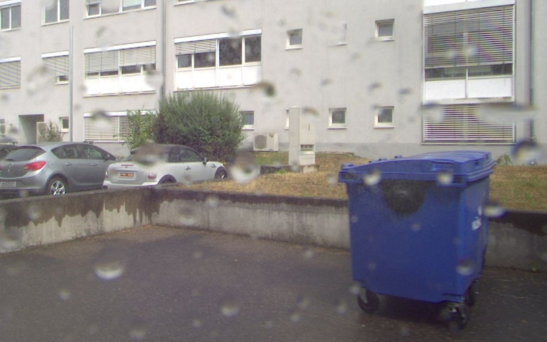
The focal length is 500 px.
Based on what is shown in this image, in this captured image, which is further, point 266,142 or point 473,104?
point 266,142

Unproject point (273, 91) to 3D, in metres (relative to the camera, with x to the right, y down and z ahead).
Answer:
(-0.05, -3.10, 20.40)

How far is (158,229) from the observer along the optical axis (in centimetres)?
822

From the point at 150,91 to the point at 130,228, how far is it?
50.8 feet

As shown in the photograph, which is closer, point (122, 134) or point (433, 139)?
point (433, 139)

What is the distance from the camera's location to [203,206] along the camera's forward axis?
809 centimetres

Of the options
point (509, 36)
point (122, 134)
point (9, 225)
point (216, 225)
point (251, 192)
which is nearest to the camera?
point (9, 225)

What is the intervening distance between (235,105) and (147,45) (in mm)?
5356

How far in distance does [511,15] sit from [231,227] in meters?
14.0

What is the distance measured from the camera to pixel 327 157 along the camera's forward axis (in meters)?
18.2

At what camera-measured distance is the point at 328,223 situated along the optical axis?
719cm

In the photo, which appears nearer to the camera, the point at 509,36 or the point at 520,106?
the point at 520,106

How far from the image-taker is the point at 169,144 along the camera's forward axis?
16.6m

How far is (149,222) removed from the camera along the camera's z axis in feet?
28.0

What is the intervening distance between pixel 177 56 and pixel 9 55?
35.1ft

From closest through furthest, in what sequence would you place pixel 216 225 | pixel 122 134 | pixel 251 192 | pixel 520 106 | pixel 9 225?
pixel 9 225, pixel 216 225, pixel 251 192, pixel 520 106, pixel 122 134

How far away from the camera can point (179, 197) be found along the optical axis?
27.1 ft

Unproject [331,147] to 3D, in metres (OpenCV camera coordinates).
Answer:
(2.14, -0.87, 19.76)

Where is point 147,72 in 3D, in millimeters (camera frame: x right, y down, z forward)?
(-5877, -4425, 22540)

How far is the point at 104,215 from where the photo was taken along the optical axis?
24.9 feet

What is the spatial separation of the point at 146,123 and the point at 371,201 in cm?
1741

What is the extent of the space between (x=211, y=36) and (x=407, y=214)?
18.3 m

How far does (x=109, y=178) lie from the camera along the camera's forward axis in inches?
436
